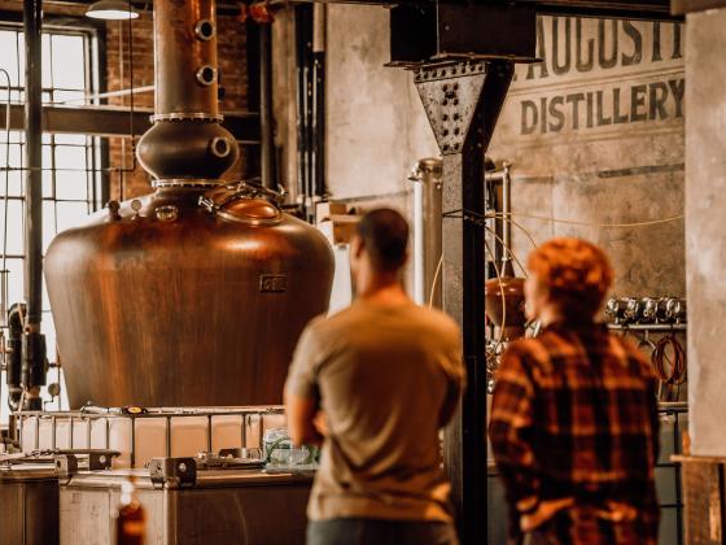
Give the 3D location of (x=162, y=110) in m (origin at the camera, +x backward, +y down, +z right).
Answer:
(-11.10, -1.13, -1.41)

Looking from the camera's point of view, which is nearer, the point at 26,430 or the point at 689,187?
the point at 689,187

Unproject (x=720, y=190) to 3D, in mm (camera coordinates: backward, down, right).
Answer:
(-5946, -308, 1334)

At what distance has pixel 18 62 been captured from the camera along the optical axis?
51.2 ft

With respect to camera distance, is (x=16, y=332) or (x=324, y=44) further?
(x=324, y=44)

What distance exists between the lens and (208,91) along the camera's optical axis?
11064 mm

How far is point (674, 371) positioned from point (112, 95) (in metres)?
6.60

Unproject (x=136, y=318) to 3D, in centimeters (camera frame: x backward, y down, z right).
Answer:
(-1105, 32, -158)

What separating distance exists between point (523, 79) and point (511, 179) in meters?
0.85

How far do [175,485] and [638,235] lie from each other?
5.96 meters

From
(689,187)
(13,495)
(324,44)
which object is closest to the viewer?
(689,187)

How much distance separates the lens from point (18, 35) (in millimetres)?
15722

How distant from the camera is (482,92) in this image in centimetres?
816

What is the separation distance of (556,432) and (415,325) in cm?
45

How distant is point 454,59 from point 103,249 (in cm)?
386

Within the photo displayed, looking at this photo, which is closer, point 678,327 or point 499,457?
point 499,457

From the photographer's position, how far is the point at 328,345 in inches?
159

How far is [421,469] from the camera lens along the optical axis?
13.3ft

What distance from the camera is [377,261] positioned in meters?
4.09

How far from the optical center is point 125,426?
9.58 meters

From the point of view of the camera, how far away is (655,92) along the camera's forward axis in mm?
12478

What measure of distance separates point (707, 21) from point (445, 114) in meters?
2.39

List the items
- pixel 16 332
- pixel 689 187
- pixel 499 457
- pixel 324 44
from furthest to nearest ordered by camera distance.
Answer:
pixel 324 44, pixel 16 332, pixel 689 187, pixel 499 457
